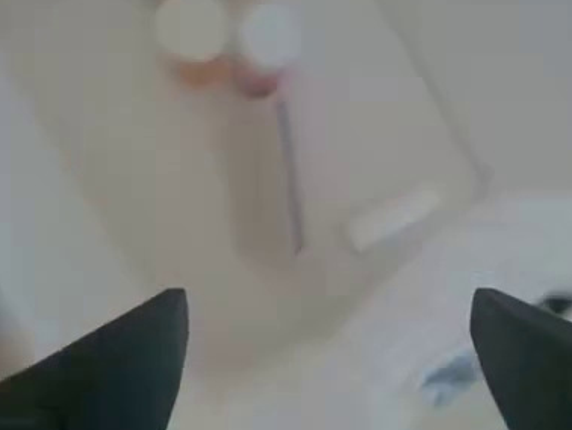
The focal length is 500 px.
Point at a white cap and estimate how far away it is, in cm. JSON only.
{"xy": [191, 14], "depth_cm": 31.5}
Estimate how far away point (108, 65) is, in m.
0.36
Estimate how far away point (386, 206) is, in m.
0.39
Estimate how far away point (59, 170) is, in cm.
35.2
